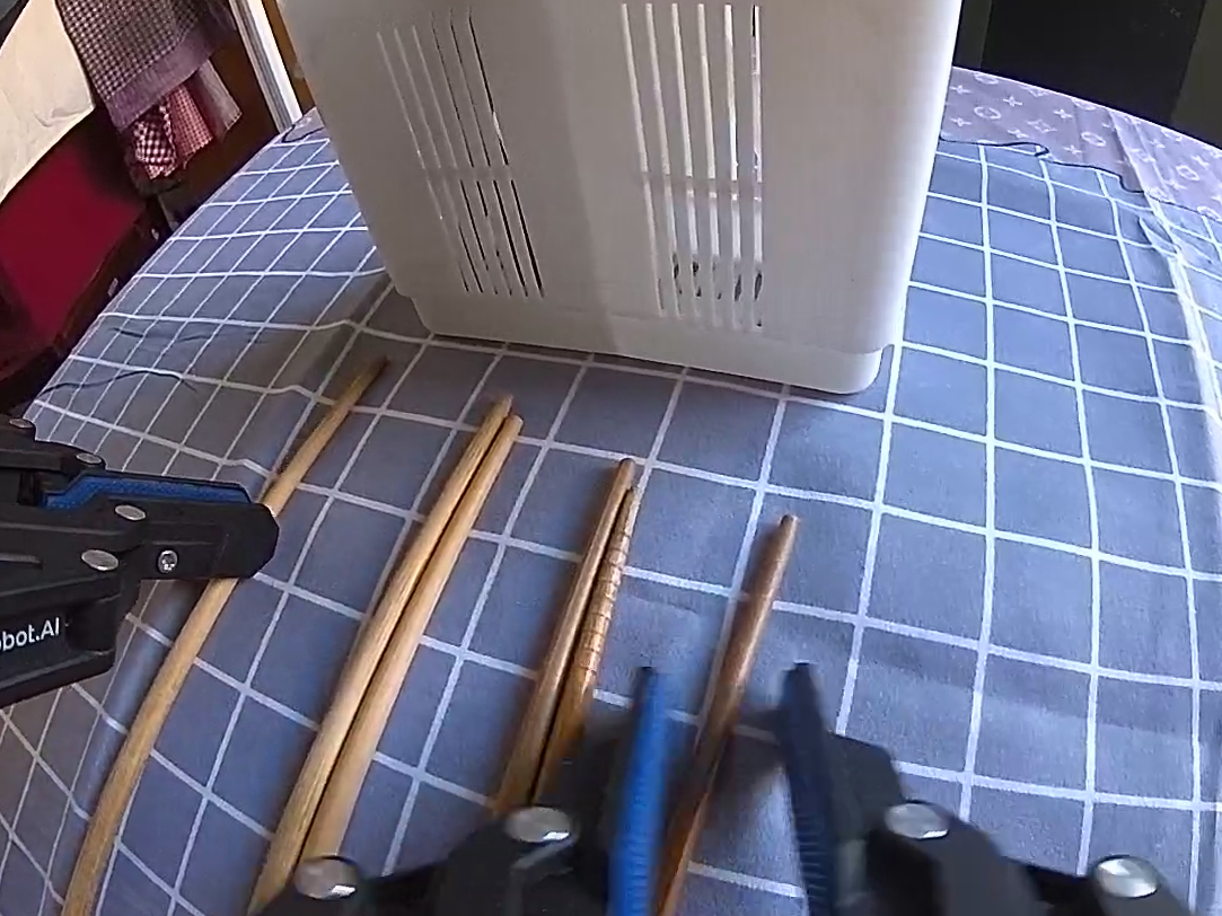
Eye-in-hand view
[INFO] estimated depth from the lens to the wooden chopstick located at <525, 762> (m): 0.124
